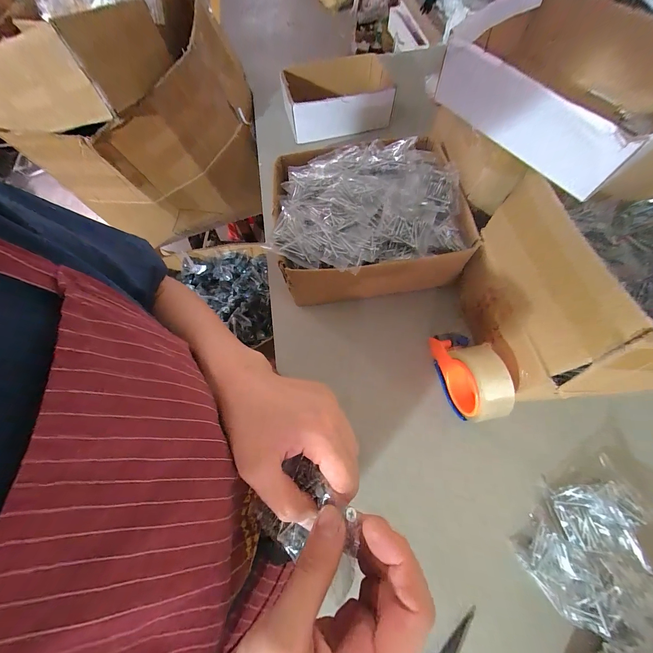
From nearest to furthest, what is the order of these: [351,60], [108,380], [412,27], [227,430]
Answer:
[108,380] < [227,430] < [351,60] < [412,27]

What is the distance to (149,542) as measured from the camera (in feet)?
0.483

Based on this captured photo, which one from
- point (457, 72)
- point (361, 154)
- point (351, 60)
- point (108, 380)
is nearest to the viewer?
point (108, 380)

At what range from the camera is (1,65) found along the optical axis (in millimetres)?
483

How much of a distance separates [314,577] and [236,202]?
90.8 centimetres

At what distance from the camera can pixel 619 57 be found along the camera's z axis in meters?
0.399

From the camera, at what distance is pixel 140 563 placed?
0.467 ft

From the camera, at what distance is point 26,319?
0.157 m

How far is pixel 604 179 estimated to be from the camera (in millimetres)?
266

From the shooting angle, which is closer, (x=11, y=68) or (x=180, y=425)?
(x=180, y=425)

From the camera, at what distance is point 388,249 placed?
0.427 meters

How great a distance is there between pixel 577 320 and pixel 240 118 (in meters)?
0.847

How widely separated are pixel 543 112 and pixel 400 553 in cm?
39.7

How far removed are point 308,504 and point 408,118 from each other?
2.896 feet

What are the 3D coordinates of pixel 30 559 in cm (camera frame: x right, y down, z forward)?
(-13.2, 10.4, 12.4)

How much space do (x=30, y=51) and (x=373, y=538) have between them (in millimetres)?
839

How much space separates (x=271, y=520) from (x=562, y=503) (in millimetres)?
396

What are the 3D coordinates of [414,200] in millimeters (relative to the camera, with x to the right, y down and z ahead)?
(138, -199, 435)

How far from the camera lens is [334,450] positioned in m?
0.186

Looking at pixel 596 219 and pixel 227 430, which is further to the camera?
pixel 596 219

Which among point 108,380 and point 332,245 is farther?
point 332,245

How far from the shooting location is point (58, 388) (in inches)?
5.47

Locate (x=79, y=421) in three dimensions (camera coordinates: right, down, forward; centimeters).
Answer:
(-12.6, 4.9, 14.2)
